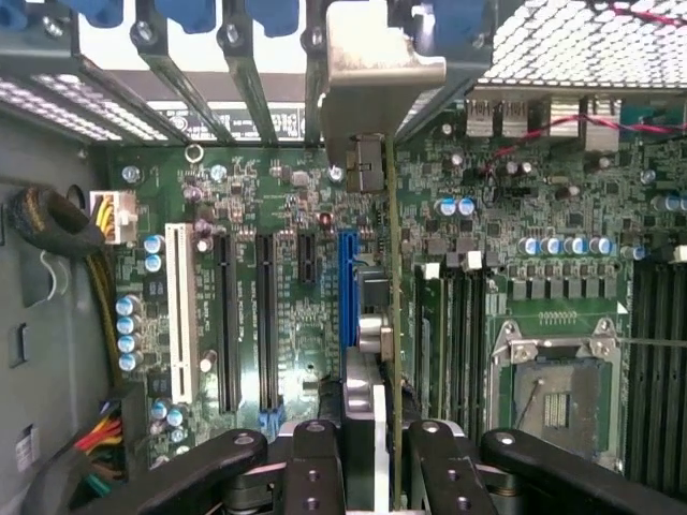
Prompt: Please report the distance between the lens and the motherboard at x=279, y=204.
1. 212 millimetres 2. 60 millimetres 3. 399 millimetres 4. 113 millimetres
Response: 1

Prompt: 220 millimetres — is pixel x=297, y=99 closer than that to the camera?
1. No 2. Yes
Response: 2

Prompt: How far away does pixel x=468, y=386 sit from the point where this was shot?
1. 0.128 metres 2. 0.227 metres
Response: 2

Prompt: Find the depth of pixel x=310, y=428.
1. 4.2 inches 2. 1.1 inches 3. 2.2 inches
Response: 1

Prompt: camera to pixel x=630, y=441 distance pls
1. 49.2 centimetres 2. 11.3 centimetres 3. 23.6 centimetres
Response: 3

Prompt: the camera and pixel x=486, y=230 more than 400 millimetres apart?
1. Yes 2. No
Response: 2

